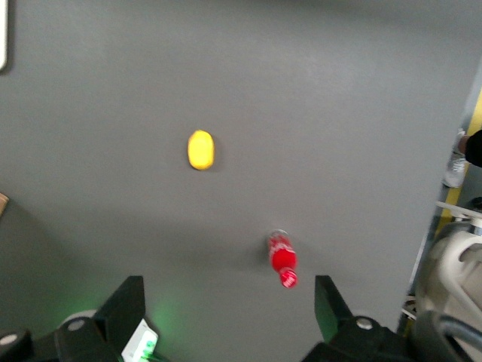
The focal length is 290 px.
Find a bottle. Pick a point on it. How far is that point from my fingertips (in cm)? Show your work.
Where the fingertips would meet: pixel (226, 281), depth ≈ 15.5 cm
Bottle: pixel (282, 253), depth ≈ 54.9 cm
Ahead = object depth - fingertip depth = 54.9 - 15.5 = 39.4 cm
Right of the fingertips ≈ 8.0 cm
Down from the fingertips ≈ 8.2 cm
Distance = sqrt(ahead^2 + right^2 + down^2) = sqrt(39.4^2 + 8.0^2 + 8.2^2) = 41.0 cm
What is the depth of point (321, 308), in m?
0.120
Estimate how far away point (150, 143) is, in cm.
62.7
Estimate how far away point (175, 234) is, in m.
0.665
